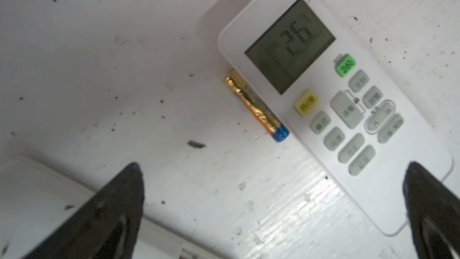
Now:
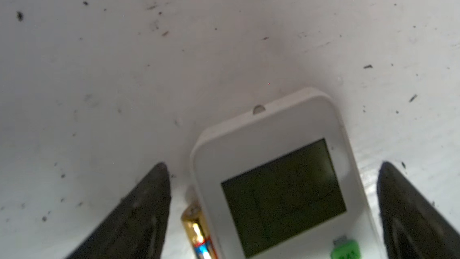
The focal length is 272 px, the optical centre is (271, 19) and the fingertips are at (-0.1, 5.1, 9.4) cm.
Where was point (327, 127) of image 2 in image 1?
out of view
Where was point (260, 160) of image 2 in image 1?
[263, 27]
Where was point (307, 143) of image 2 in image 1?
[291, 5]
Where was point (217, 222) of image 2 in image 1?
[251, 77]
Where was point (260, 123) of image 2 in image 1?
[253, 3]
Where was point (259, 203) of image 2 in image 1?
[275, 57]
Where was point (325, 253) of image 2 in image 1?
[331, 70]
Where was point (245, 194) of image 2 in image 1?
[263, 55]
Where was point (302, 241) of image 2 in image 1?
[313, 69]
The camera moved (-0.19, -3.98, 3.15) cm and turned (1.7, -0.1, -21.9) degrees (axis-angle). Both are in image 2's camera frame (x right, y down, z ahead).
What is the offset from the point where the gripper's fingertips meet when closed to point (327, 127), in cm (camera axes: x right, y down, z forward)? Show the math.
In image 1: out of view, so can't triangulate
Depth by eye ≈ 9.6 cm
Right of the camera ≈ 2.0 cm
Down from the camera ≈ 3.6 cm
Offset = (right, down, depth) − fingertips = (2.0, 3.6, 9.6) − (-0.1, 5.1, 9.4) = (2.1, -1.5, 0.2) cm
Would the fingertips close on that exact spot? maybe
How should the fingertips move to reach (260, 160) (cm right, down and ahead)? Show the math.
In image 1: (263, 27)
Lens distortion: small
With the camera's turn undone = (263, 27) rotated by (-1.7, 0.1, 21.9) degrees = (260, 31)
Disparity in y = 31 − 160 = -129 px
Pixels from centre = 31 − 19 = 12 px
Depth = (focal length × move down − pixels from centre × move ahead) ÷ disparity = (272 × (-3.98) − 12 × 3.15) ÷ (-129) = (-1082.56 − 37.8) ÷ (-129) = -1120.36 ÷ (-129) = 8.7 cm
Right of the camera ≈ -0.4 cm
Down from the camera ≈ 4.2 cm
Offset = (right, down, depth) − fingertips = (-0.4, 4.2, 8.7) − (-0.1, 5.1, 9.4) = (-0.3, -0.9, -0.7) cm
Would the fingertips close on that exact spot? maybe
